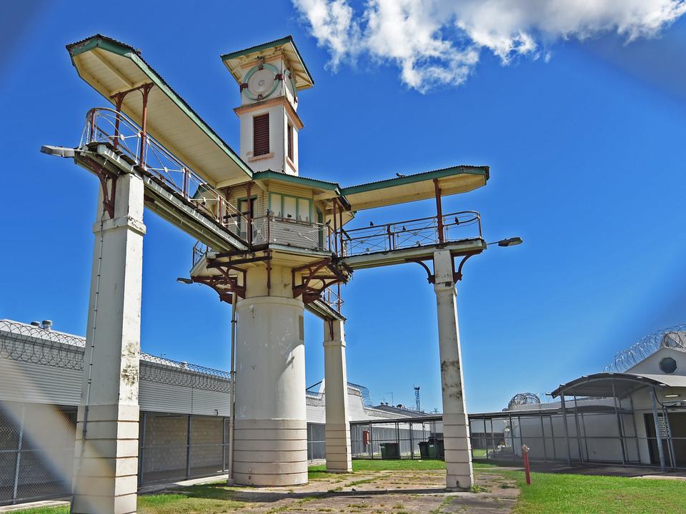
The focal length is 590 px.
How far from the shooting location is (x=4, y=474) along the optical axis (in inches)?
826

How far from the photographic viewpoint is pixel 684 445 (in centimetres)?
3571

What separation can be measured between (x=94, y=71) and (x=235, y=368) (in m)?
12.3

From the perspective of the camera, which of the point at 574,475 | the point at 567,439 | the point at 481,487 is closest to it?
the point at 481,487

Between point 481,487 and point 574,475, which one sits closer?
point 481,487

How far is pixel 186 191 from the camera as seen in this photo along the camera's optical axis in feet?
57.6

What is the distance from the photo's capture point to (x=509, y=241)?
23082mm

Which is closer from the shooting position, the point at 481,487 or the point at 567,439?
the point at 481,487

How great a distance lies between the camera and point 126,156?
46.9 feet

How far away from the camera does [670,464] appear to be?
32201mm

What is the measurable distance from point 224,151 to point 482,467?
71.3 ft

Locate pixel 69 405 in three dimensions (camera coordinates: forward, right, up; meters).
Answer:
(18.81, -8.91, -4.83)

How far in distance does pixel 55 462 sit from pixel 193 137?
13.5m

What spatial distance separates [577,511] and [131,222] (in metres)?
12.8

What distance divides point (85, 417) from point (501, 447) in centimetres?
3549

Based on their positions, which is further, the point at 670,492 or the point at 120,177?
the point at 670,492

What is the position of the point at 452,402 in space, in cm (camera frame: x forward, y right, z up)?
(2128, 384, -513)

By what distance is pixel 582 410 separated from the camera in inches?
1407

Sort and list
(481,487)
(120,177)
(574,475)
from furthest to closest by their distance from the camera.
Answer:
(574,475) > (481,487) > (120,177)

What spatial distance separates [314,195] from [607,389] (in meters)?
21.1

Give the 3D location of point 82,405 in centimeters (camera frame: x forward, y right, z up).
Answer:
(1250, -564, -322)

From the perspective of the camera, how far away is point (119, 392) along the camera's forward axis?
1244 centimetres

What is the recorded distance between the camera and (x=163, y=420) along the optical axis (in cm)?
2894
